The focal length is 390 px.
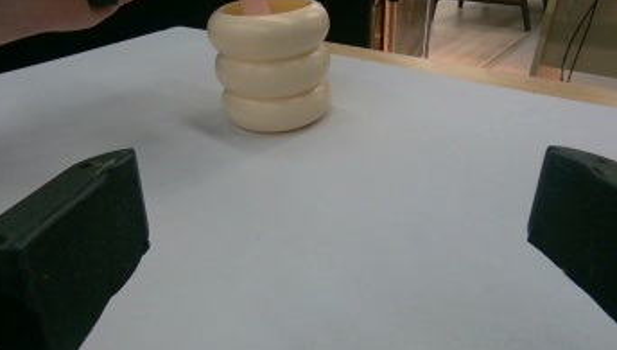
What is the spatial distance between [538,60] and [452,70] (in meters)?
1.131

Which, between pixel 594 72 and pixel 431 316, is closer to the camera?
pixel 431 316

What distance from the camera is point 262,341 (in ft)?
0.590

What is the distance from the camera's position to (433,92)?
0.398m

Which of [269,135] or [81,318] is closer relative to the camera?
[81,318]

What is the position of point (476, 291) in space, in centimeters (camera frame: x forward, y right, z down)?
(19.4, 8.4, 5.8)

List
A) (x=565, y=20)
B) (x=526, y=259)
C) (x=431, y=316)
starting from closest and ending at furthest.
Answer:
(x=431, y=316) → (x=526, y=259) → (x=565, y=20)

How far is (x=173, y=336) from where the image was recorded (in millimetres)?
185

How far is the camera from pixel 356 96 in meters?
0.402

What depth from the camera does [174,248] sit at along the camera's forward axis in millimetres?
235

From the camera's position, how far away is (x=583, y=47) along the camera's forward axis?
1274 millimetres

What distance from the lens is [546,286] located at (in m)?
0.194

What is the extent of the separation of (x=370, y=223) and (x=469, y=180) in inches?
3.29

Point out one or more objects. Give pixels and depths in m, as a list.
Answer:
- cup (271, 63): 0.310 m

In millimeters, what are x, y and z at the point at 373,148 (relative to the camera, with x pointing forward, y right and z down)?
(315, 53, -22)

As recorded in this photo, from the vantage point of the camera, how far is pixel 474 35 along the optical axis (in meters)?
2.890

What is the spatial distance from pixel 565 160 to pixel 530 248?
0.161 meters

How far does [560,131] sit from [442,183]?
0.420 feet
